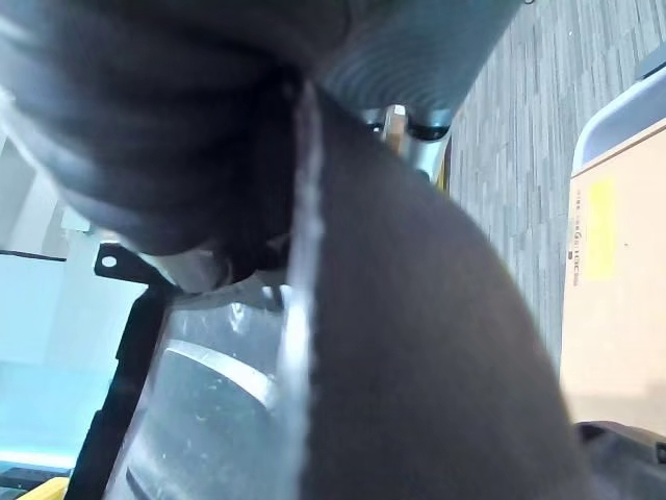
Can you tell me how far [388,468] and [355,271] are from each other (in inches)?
1.97

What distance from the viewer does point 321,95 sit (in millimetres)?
69

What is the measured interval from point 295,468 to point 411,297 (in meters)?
0.054

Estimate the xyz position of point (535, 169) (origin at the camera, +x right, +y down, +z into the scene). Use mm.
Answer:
(808, -356, 1214)

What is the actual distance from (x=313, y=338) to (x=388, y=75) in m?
0.059

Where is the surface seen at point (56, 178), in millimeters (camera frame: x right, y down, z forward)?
(-55, -18, 70)

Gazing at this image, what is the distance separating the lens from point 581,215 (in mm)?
385

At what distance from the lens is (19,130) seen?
0.243 ft

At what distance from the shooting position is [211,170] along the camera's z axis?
0.072 meters

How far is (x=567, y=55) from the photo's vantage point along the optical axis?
109.5cm

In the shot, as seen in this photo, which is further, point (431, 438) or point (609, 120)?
point (609, 120)

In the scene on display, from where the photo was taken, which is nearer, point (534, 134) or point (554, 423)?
point (554, 423)

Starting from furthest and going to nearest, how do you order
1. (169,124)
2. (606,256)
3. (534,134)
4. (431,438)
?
(534,134) > (606,256) > (431,438) > (169,124)

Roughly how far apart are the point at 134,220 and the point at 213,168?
0.021m

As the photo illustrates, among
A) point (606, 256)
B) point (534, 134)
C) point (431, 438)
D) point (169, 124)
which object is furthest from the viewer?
point (534, 134)

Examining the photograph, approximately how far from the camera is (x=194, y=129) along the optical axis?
0.063 meters

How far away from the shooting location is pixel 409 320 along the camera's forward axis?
2.79 inches

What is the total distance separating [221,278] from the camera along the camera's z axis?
9.5 centimetres

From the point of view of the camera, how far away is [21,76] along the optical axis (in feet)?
0.215

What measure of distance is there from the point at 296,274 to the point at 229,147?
0.101 ft

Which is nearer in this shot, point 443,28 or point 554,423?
point 443,28

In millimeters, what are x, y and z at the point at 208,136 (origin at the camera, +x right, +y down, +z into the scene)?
(-22, -26, 66)

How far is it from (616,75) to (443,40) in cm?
126.7
